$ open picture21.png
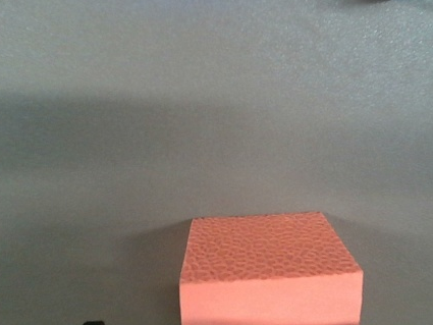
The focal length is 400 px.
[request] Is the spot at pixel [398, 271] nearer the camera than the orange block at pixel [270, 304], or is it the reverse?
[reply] The orange block at pixel [270, 304]
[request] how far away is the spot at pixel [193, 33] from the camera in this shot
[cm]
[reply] 16 centimeters
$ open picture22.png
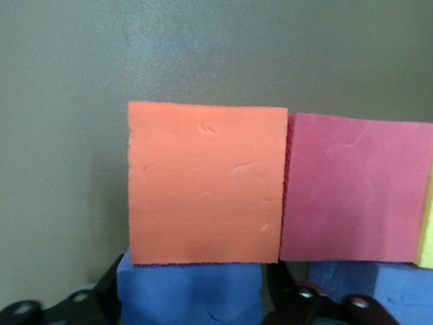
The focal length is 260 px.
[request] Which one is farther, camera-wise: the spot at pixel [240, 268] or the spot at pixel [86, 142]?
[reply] The spot at pixel [86, 142]
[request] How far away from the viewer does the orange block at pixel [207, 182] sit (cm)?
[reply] 9 centimeters
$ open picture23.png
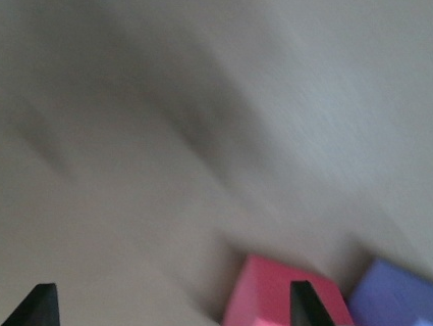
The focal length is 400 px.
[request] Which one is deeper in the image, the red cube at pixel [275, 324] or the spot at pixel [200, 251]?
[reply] The spot at pixel [200, 251]
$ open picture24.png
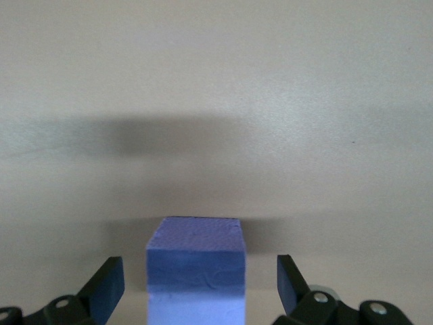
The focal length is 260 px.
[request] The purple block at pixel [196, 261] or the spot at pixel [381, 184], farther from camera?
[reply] The spot at pixel [381, 184]
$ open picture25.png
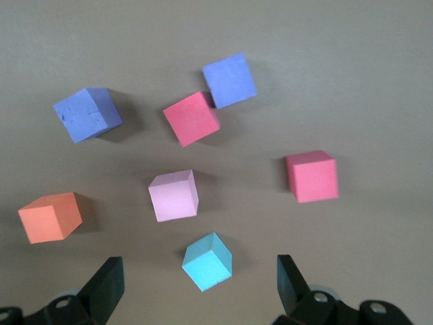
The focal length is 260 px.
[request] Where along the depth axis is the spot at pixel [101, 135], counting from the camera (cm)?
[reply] 44 centimeters
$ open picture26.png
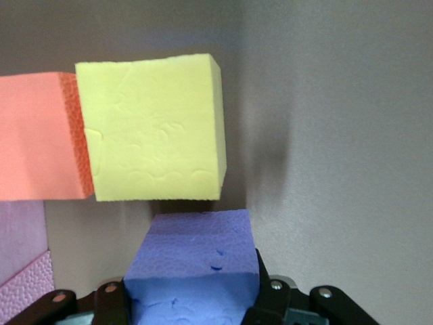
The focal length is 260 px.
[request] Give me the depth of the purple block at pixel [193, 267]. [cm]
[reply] 11 centimeters
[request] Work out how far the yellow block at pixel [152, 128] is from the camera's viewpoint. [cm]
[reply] 12 centimeters
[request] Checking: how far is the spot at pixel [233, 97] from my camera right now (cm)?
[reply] 17 centimeters
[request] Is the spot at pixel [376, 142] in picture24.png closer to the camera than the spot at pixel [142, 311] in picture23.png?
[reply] Yes
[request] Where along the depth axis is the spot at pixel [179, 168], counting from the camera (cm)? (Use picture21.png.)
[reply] 18 centimeters
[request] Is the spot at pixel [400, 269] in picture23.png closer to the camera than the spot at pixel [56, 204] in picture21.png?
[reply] No
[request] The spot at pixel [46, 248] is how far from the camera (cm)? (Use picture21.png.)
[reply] 19 centimeters
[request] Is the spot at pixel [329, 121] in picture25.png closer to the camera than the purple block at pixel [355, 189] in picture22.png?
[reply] No
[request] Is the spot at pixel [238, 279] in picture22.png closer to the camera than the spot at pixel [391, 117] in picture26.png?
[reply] Yes
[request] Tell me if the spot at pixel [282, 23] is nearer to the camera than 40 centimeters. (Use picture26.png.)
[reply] Yes
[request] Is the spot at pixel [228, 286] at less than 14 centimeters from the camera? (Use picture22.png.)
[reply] Yes
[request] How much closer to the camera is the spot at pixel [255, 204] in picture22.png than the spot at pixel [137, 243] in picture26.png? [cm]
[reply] 10 centimeters
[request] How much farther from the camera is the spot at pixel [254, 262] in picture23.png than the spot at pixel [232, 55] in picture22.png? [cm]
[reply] 10 centimeters
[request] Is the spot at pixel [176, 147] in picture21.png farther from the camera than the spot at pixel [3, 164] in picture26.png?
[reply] Yes
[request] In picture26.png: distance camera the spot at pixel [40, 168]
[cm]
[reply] 12 centimeters
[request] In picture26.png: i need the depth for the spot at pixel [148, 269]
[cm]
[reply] 11 centimeters
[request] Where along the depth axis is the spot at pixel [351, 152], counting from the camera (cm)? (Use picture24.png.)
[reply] 20 centimeters
